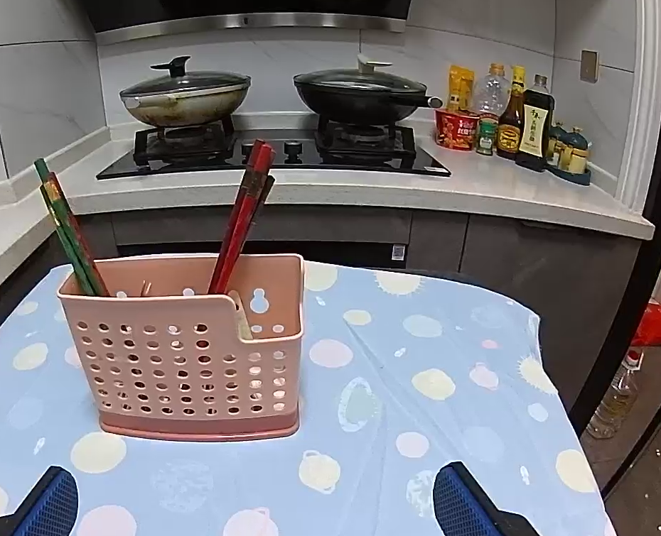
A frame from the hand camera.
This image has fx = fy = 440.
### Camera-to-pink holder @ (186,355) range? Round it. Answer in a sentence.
From where the picture was taken, the pink holder @ (186,355) is about 31 centimeters away.

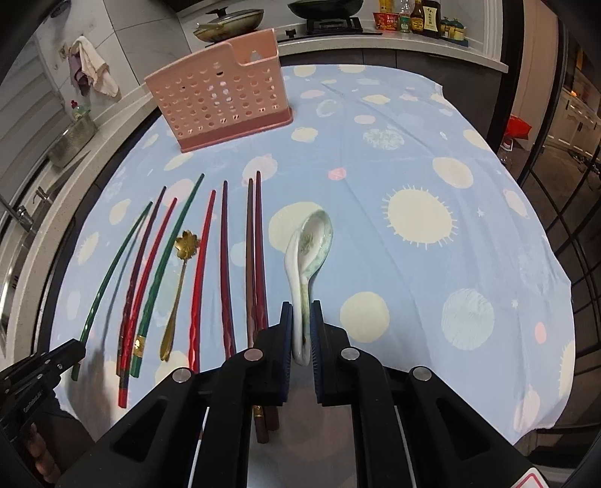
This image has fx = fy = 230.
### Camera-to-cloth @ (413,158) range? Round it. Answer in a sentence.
From where the picture was taken, the cloth @ (413,158) is about 22 centimeters away.

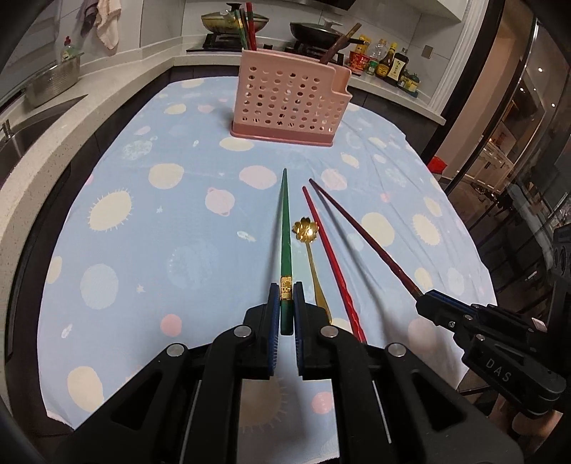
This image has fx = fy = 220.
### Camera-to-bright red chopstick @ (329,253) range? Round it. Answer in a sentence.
From where the picture was taken, the bright red chopstick @ (329,253) is about 23 centimeters away.

